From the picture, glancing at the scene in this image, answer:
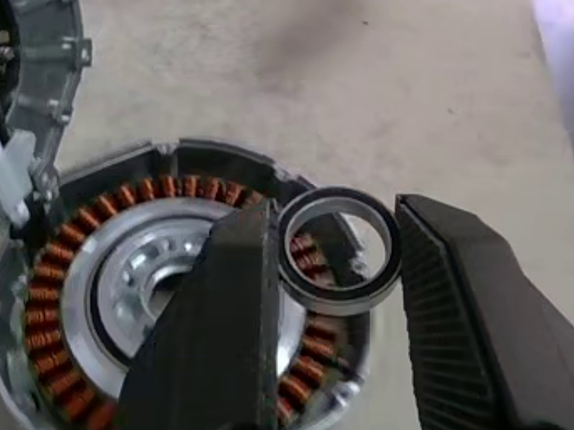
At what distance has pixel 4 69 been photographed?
14.9 cm

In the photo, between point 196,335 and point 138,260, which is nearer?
point 196,335

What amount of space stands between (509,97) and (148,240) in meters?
0.16

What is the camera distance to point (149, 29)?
0.821ft

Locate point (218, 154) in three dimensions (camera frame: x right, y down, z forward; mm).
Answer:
(-19, -17, 184)

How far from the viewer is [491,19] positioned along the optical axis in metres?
0.28

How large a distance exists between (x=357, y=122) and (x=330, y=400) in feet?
0.38

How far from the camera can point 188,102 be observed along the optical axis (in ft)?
0.76

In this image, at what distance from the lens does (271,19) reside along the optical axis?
0.26 metres

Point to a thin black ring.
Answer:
[342,243]

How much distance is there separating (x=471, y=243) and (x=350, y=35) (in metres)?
0.20

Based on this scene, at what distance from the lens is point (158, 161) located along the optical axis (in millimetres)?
182

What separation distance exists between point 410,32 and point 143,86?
0.372 ft

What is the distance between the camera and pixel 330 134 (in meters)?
0.23

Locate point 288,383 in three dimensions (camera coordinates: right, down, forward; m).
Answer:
(0.000, 0.038, 0.152)

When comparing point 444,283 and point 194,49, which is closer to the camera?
point 444,283

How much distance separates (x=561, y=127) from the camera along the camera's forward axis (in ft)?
0.82

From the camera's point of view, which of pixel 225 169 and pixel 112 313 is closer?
pixel 112 313
